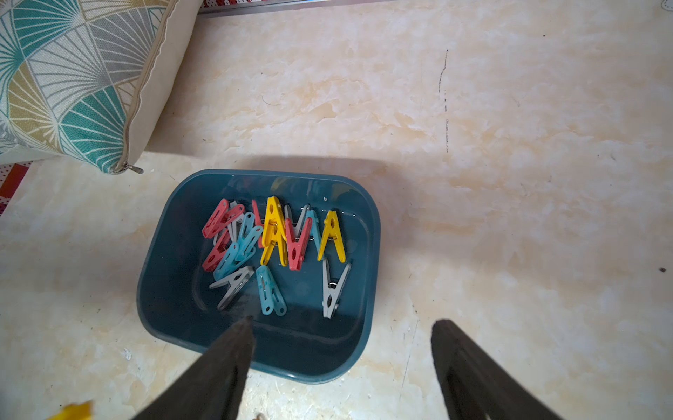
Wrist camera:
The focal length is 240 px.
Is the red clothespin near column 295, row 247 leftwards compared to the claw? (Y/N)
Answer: Y
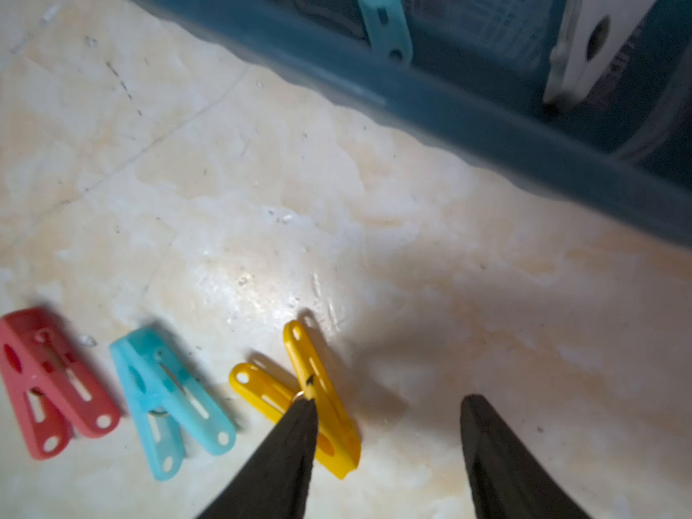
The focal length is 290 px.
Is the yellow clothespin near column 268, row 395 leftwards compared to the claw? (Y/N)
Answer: Y
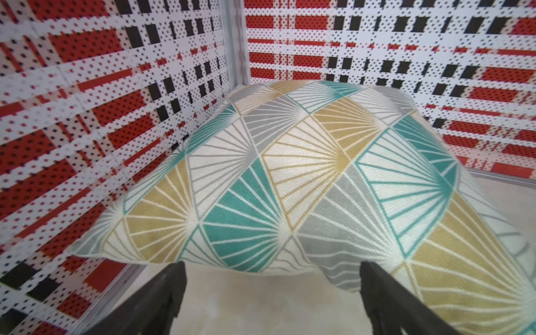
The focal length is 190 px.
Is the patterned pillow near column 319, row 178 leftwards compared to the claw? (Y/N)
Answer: N
